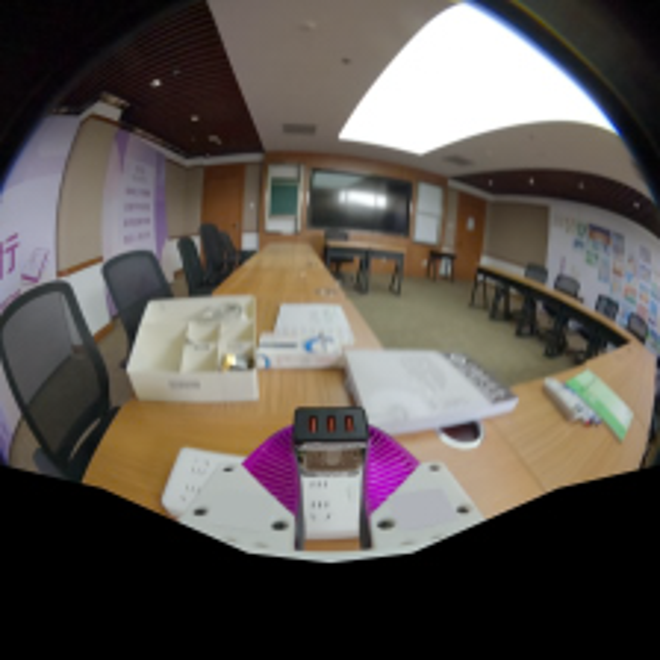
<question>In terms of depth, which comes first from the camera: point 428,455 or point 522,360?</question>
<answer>Point 428,455 is nearer.</answer>
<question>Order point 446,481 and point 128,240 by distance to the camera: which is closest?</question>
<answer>It's point 446,481.</answer>
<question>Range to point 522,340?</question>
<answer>Estimated at 2.64 m.</answer>
